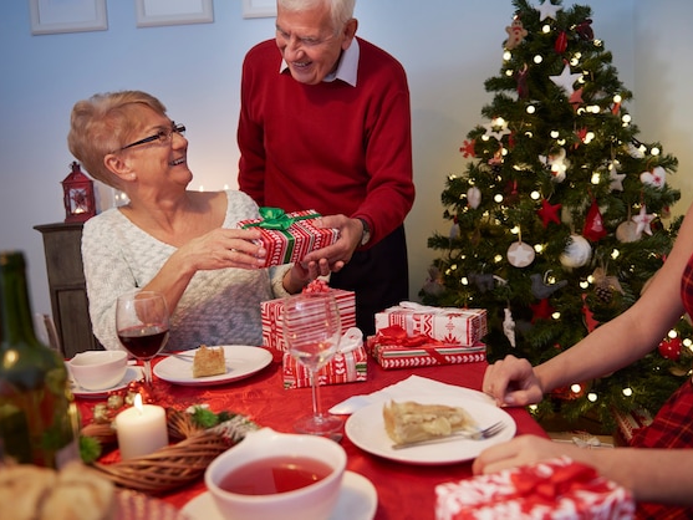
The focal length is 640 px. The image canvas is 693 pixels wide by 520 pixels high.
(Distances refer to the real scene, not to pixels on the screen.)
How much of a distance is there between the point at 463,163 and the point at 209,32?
5.60 feet

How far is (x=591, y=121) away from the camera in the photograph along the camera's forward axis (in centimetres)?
297

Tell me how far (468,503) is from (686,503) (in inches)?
16.3

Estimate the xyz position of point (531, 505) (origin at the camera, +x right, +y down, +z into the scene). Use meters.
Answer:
(0.20, 0.26, 0.68)

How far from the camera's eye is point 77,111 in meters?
2.04

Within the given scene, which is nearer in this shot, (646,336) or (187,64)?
(646,336)

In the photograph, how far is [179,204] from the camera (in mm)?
2156

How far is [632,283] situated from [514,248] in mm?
585

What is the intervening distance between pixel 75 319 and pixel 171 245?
5.98 ft

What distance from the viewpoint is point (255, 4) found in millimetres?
3754

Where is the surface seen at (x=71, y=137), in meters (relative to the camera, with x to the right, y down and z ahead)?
(-0.88, -0.39, 2.07)

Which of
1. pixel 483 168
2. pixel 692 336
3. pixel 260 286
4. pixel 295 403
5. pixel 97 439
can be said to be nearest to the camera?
pixel 97 439

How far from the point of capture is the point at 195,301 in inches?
80.9

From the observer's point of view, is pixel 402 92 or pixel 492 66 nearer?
pixel 402 92

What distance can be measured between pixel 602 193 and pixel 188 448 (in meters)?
2.51

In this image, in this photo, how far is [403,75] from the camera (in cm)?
252

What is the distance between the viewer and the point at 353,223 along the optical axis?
2.00 meters

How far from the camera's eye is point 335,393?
4.39ft

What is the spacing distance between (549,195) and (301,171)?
127cm

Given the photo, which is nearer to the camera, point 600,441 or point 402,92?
point 402,92

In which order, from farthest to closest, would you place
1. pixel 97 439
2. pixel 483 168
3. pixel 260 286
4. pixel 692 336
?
1. pixel 483 168
2. pixel 692 336
3. pixel 260 286
4. pixel 97 439

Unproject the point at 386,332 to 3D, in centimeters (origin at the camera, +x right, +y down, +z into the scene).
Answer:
(10, 18, 156)

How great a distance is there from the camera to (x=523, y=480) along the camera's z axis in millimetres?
713
